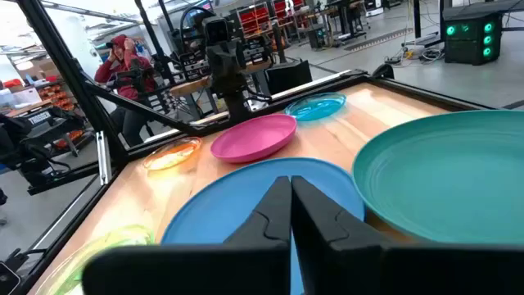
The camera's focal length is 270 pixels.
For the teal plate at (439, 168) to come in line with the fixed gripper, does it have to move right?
No
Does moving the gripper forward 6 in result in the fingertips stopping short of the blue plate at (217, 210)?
Yes
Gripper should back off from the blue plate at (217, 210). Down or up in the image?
Up
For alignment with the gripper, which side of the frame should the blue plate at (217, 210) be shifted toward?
Right
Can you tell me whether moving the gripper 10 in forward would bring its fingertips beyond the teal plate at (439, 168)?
Yes
